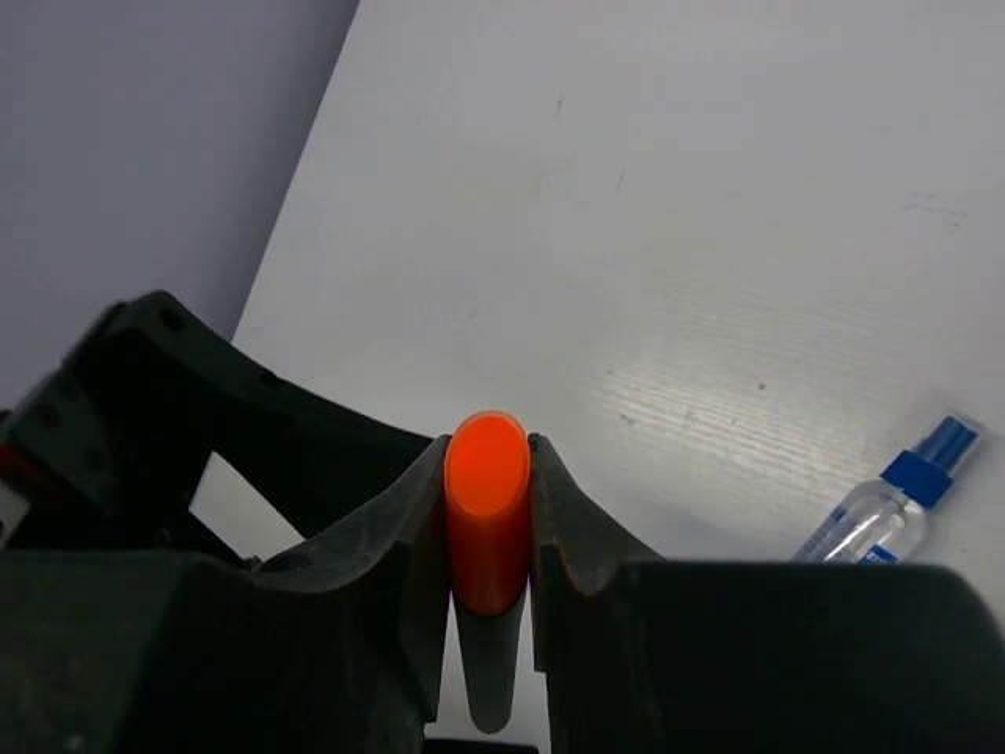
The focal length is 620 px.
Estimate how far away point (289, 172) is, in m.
0.656
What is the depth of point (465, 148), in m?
0.480
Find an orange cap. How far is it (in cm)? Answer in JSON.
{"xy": [487, 470], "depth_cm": 11.4}
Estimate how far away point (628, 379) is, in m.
0.360
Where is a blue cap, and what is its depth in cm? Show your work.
Location: (919, 472)
Endpoints: (904, 492), (969, 427)
Span in pixels = √((969 - 904)² + (492 - 427)²) = 92 px
True span ≈ 3.6 cm
Distance from the camera = focal length · true span / span in pixels = 620 · 3.6 / 92 = 24.3 cm
